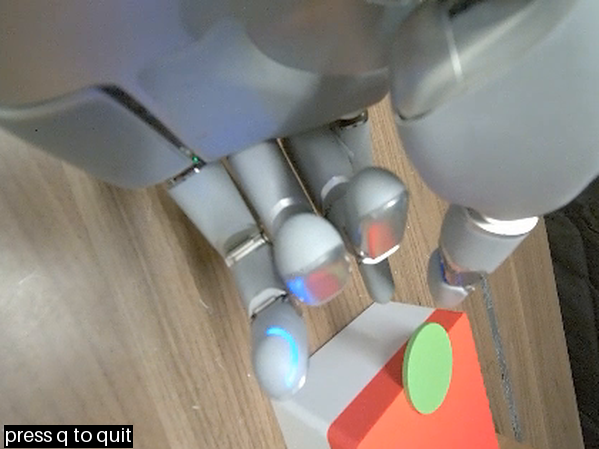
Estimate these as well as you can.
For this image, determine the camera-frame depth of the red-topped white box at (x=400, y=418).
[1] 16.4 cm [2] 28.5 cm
1
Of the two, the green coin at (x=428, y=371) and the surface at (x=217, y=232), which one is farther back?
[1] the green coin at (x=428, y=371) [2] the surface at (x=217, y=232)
1
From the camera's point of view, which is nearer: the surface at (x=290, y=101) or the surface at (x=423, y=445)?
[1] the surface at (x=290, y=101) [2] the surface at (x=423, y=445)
1
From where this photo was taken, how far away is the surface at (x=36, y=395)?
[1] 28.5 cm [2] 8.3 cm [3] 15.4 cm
3
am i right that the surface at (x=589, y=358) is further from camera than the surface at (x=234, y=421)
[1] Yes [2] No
1
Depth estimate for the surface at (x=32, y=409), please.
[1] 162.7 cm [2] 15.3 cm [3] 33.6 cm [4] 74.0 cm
2
